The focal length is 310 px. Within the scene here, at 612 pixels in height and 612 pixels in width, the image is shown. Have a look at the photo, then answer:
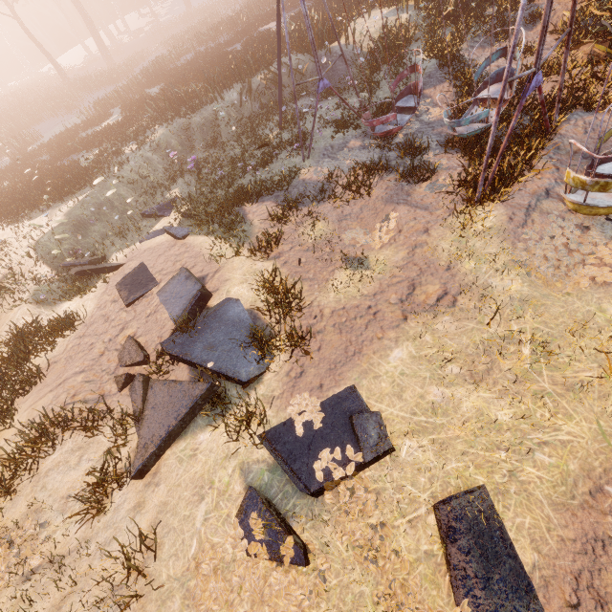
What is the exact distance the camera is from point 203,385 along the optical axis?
5.16 meters

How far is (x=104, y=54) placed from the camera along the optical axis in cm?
4666

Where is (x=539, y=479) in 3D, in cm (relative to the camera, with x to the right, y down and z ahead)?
(267, 198, 350)

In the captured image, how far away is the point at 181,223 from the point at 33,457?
24.3 feet

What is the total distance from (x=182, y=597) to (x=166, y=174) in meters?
14.4

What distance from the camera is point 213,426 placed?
16.6 feet

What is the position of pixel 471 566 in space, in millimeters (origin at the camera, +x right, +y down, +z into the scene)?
(1711, 2688, 3156)

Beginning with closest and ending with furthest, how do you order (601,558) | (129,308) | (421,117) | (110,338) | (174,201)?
(601,558) < (110,338) < (129,308) < (421,117) < (174,201)

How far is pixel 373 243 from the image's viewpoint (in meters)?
7.21

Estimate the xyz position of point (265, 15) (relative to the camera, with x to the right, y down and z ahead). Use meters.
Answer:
(-3.74, -26.67, 28.12)

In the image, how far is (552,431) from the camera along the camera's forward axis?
3.73 metres

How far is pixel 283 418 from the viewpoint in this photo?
16.2 feet

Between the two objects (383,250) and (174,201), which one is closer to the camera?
(383,250)

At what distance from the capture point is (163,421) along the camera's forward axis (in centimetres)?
521

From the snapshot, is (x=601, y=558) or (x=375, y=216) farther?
(x=375, y=216)

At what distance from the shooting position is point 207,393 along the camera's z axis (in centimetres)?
512

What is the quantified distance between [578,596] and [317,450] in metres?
2.91

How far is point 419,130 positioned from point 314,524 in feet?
35.2

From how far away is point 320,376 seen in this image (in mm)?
5195

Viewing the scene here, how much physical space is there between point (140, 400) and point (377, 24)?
18.6m

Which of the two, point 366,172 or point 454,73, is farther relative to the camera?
point 454,73

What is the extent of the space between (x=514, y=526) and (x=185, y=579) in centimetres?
408

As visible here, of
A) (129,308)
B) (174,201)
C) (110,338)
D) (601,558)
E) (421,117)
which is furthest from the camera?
(174,201)
